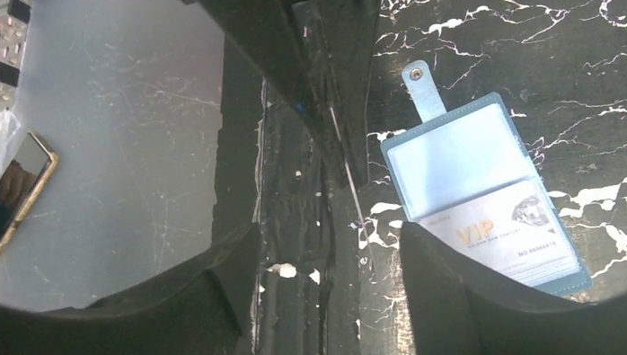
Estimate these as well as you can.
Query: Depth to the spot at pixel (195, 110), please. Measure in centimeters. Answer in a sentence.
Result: The camera sees the spot at pixel (195, 110) at a depth of 44.3 cm.
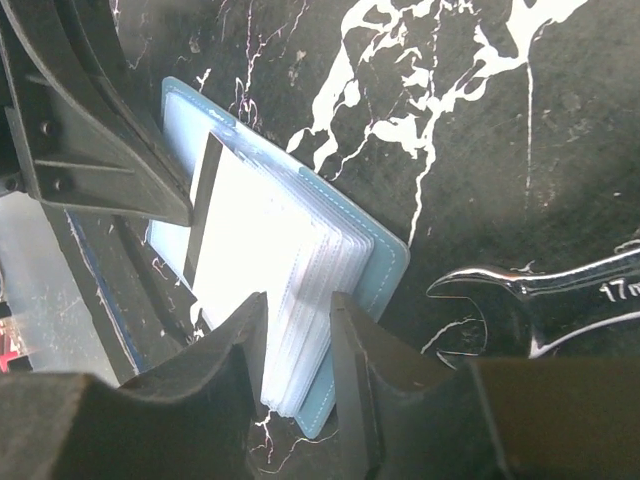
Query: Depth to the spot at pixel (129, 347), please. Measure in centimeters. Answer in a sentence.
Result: The camera sees the spot at pixel (129, 347) at a depth of 34.3 cm.
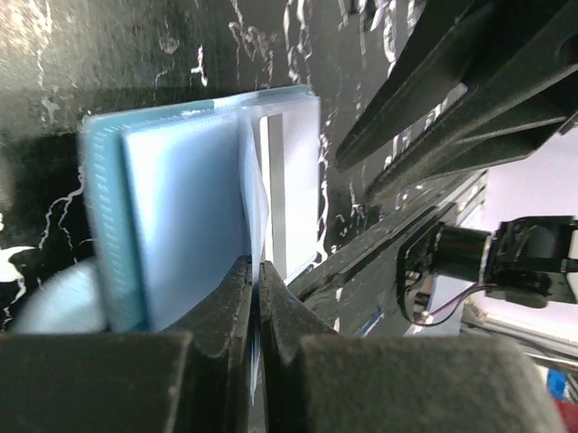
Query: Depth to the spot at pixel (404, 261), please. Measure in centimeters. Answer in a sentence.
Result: The camera sees the spot at pixel (404, 261) at a depth of 42.0 cm.
